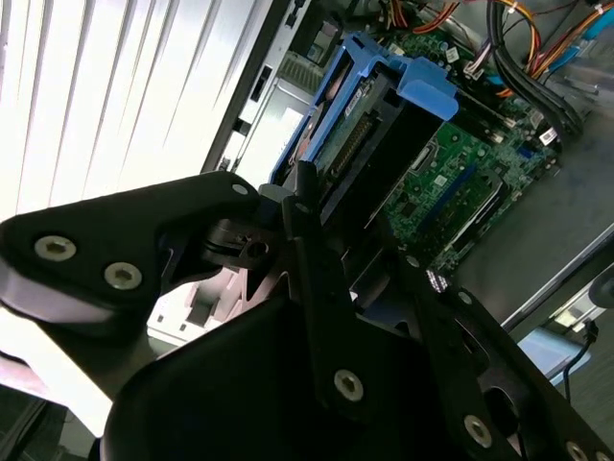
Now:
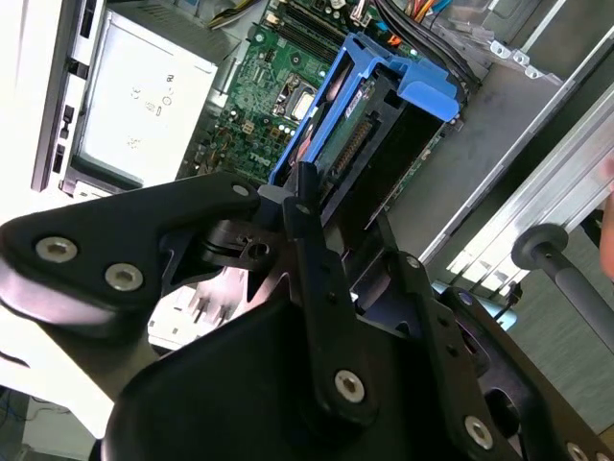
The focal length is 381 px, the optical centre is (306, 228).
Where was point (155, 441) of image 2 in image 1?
on the gripper
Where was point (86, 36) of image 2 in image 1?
[256, 99]
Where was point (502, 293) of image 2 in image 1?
[575, 329]
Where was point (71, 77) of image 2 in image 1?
[234, 133]
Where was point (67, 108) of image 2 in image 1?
[224, 159]
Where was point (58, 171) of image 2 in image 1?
hidden
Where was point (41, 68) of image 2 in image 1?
[212, 127]
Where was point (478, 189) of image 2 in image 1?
[594, 241]
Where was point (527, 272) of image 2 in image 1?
[603, 310]
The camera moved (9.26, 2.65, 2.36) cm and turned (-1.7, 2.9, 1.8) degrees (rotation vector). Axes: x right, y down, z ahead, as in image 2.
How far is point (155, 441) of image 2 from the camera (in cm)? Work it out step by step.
Match in image 1: it moves with the camera, so can't triangulate
Depth by eye ≈ 5.2 cm
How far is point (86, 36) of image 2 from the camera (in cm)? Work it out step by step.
Match in image 1: (256, 99)
Lens distortion: small
Without the rotation = (256, 99) rotated by (1.7, -2.9, -1.8) degrees = (231, 87)
Parallax in x = 231 - 86 = 145 px
Pixels from centre = 231 - 306 = -75 px
Depth = (focal length × move right - pixels from centre × move ahead) / parallax = (381 × 9.26 - (-75) × 2.36) / 145 = (3528.06 - (-177)) / 145 = 3705.06 / 145 = 25.6 cm
